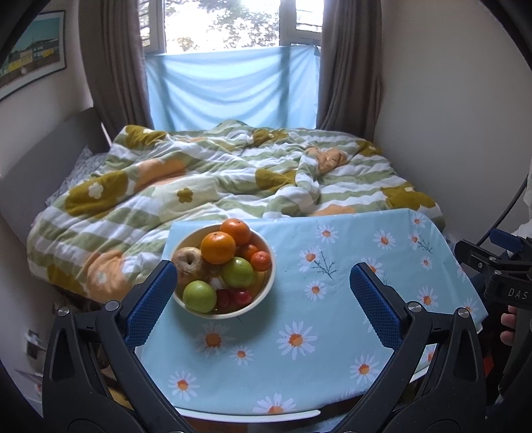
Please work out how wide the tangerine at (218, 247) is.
It measures about 5.7cm.
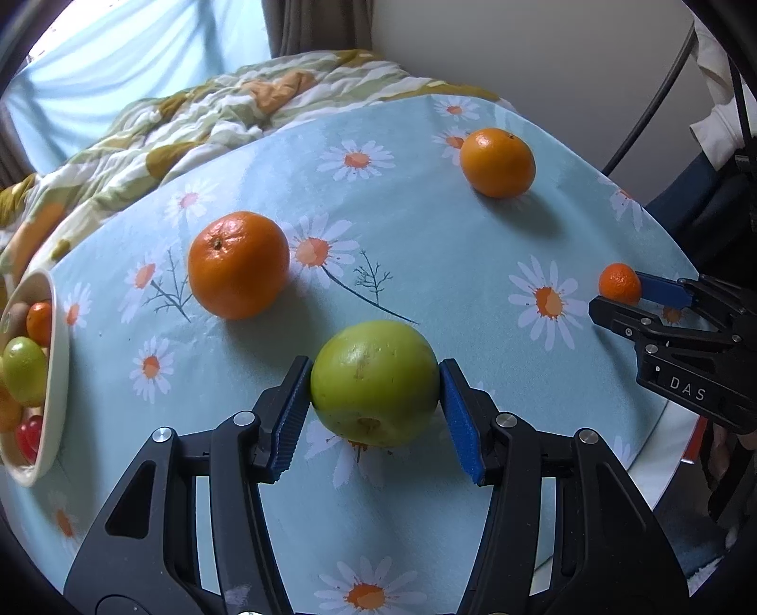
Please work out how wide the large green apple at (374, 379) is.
It measures about 4.7cm.
